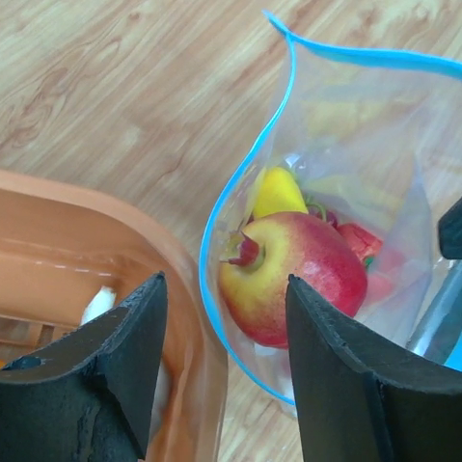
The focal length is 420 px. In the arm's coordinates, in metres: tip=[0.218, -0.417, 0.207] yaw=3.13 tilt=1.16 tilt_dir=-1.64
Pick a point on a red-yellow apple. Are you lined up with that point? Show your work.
Red-yellow apple: at (317, 258)
Where the gripper would land if lowered straight down: (211, 300)
Gap right in the picture ≈ 0.045 m
Gap up in the picture ≈ 0.017 m
Picture right, in the arm's axes = (cos(yaw), sin(yaw)) = (cos(3.13), sin(3.13)) = (-1.000, 0.012)
Picture up, in the arm's axes = (-sin(yaw), cos(yaw)) = (-0.012, -1.000)
Move = gap right · picture right + gap up · picture up = 0.045 · (-1.000, 0.012) + 0.017 · (-0.012, -1.000) = (-0.045, -0.016) m
New position = tip + move = (0.218, -0.417) + (-0.045, -0.016) = (0.173, -0.433) m
Distance to move = √((-0.045)² + (-0.016)²) = 0.048 m
Lined up (within 0.02 m)? 0.048 ≥ 0.02, so no
